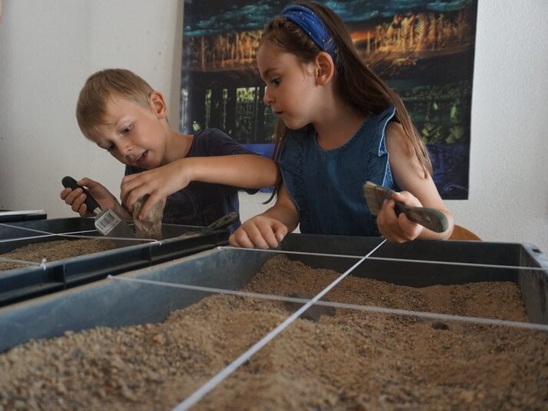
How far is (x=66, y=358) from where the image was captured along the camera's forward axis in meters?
0.40

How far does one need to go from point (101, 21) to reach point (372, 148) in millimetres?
2221

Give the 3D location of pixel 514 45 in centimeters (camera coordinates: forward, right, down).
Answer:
(189, 107, -71)

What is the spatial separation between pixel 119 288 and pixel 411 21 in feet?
6.25

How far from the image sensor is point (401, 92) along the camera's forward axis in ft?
6.49

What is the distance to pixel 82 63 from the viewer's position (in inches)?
103

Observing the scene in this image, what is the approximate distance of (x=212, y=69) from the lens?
228cm

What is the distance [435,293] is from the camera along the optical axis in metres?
0.70

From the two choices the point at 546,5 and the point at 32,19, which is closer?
the point at 546,5

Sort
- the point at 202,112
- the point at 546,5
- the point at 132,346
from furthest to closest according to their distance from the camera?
the point at 202,112, the point at 546,5, the point at 132,346

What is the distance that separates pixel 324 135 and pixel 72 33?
2.22 m

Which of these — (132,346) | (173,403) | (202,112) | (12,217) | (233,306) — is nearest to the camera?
(173,403)

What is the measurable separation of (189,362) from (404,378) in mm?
212

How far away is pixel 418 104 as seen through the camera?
77.2 inches

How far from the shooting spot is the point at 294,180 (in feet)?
3.82

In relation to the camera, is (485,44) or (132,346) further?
(485,44)

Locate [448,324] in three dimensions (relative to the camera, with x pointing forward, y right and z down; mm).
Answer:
(562, 231, 158)

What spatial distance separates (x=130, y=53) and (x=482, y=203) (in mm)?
2097

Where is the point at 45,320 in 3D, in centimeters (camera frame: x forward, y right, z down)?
(43, -23, 12)

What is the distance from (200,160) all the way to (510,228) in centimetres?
158

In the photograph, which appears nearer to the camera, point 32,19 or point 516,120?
point 516,120

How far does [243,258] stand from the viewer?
753mm

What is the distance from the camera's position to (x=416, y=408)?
1.13 ft
